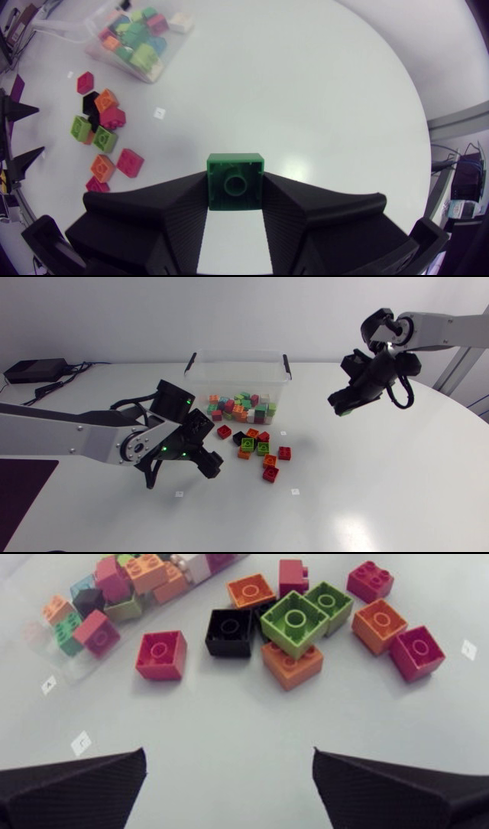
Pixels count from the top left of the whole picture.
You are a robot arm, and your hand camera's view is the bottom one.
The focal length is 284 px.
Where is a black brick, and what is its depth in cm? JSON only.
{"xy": [229, 632], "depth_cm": 20.2}
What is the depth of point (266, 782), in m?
0.171
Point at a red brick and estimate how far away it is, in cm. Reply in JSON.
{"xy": [160, 654], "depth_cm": 21.6}
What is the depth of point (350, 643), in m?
0.206
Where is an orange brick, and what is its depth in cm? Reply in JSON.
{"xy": [292, 664], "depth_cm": 18.5}
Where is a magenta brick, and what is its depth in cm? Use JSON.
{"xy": [416, 654], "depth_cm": 17.1}
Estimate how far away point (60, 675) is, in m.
0.245
